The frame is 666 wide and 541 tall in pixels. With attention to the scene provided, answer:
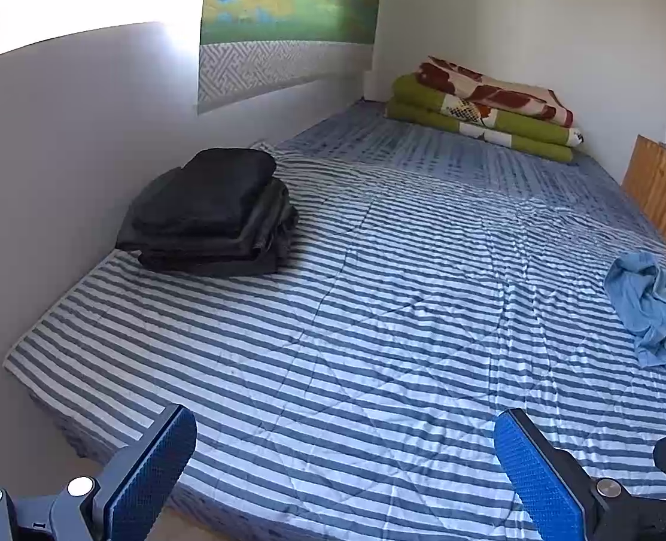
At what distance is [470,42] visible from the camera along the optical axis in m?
1.63

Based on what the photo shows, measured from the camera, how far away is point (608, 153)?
5.470ft

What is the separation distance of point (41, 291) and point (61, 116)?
31.0 cm

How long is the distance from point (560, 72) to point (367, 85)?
1123 mm

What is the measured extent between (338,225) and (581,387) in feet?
1.86

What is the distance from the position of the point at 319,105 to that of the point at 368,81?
2.116 ft

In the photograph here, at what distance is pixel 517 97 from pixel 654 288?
4.062 feet

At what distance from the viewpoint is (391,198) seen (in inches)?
36.51

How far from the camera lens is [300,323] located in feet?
1.79

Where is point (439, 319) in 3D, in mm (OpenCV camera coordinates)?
(168, 76, 563)

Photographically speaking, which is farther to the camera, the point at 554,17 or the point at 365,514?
the point at 554,17

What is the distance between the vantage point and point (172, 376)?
1.481 ft

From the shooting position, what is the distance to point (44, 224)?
497mm

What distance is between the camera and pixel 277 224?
66.4cm

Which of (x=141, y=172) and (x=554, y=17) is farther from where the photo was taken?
(x=554, y=17)

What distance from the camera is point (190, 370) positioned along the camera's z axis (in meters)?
0.46

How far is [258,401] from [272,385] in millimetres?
30

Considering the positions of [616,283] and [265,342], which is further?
[616,283]

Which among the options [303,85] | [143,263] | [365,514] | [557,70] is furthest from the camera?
[557,70]

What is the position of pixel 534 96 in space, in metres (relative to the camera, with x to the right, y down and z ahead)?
(0.994, -0.899, 1.510)

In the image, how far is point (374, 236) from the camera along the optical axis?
0.76 m

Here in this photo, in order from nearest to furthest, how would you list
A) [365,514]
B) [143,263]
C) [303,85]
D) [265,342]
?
[365,514], [265,342], [143,263], [303,85]

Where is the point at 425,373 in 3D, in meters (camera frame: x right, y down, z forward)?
(0.124, 0.137, 0.471)
